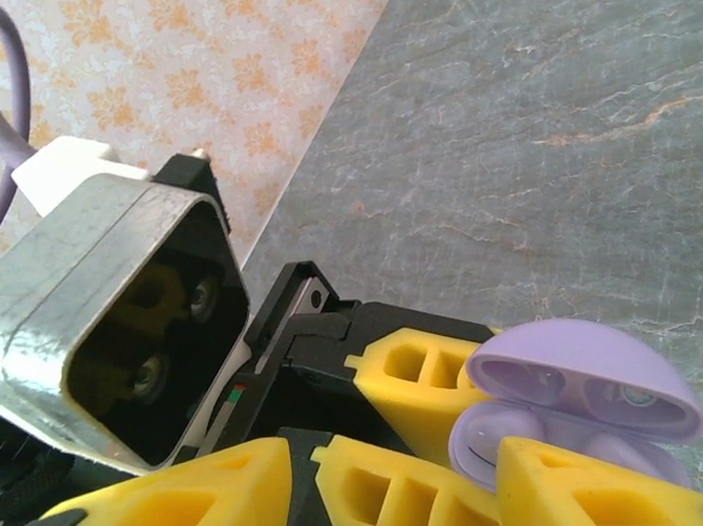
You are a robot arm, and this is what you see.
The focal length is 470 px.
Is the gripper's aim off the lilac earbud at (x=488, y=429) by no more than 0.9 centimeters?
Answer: No.
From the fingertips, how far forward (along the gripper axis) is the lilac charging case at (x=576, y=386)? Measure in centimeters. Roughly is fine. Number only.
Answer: 1
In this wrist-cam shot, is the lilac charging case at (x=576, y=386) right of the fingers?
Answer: Yes.
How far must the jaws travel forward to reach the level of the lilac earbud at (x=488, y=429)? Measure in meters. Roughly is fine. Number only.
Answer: 0.01
